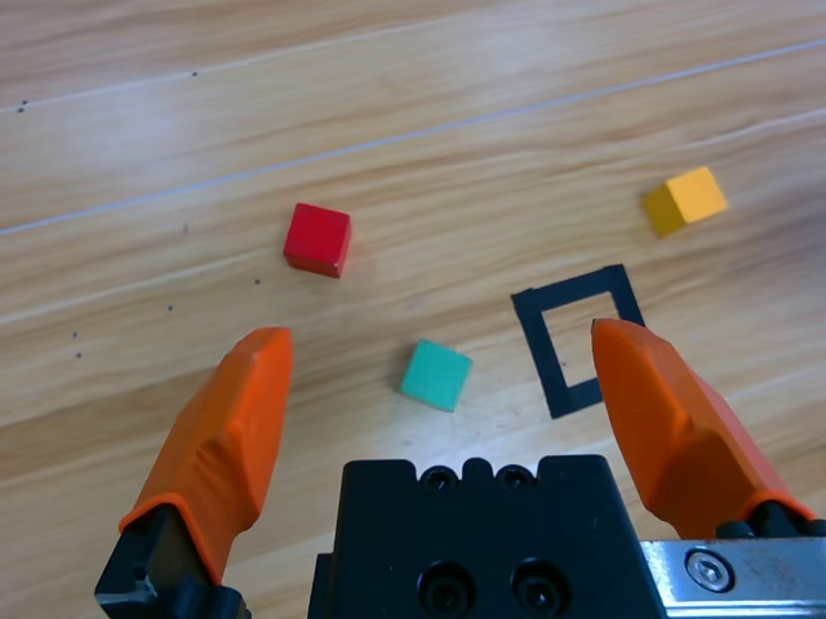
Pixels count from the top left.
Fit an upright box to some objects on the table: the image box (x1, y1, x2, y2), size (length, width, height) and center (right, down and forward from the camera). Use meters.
1. yellow cube: [644, 168, 728, 237], [0.045, 0.039, 0.039], [0.221, -0.086, 0.419] m

